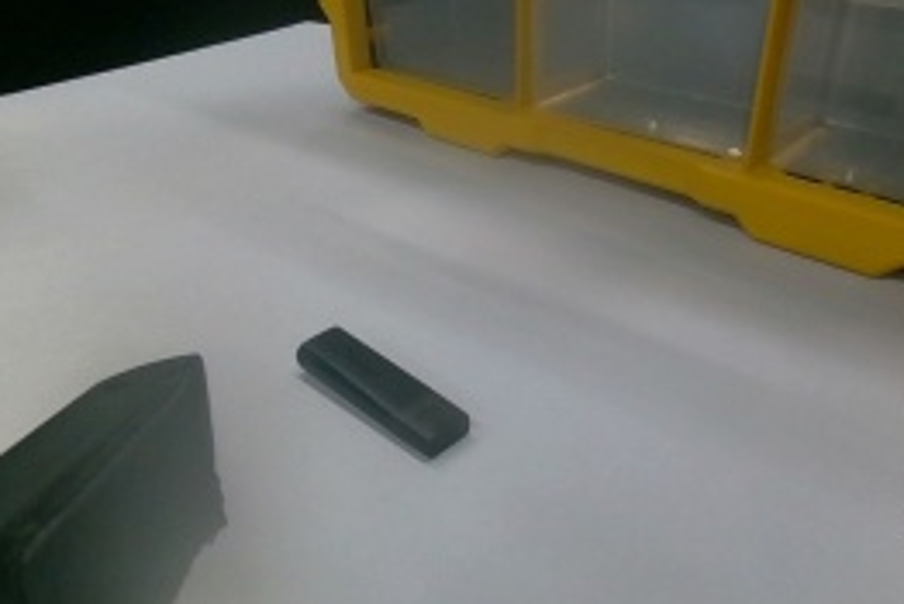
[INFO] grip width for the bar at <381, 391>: 0.017 m
